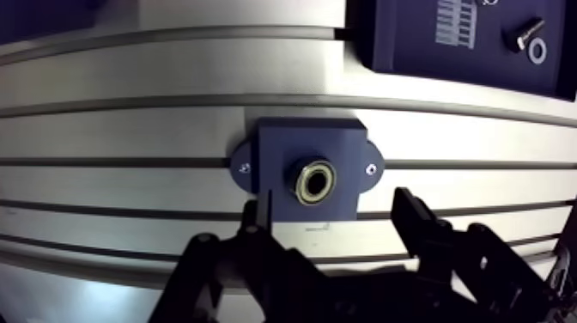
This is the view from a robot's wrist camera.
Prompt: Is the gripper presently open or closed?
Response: The gripper is open.

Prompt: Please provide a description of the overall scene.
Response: A dark blue fixture with a metallic ring-shaped part on it rests on a silver, slotted metal surface. A dark blue tray holding small metal hardware is visible at the upper right. Black gripper fingers extend into view from the bottom.

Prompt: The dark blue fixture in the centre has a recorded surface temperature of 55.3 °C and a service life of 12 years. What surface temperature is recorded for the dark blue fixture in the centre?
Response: The recorded surface temperature is 55.3 °C.

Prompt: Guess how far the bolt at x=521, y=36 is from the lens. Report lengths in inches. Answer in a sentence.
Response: The depth is 7.5 inches.

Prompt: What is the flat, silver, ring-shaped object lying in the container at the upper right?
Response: A metal washer

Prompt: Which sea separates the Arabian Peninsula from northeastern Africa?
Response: The Red Sea

